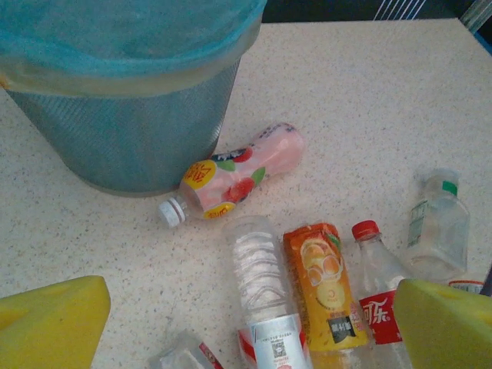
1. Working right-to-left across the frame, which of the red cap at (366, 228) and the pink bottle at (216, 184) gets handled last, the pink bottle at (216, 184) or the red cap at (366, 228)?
the pink bottle
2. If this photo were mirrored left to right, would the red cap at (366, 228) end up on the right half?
no
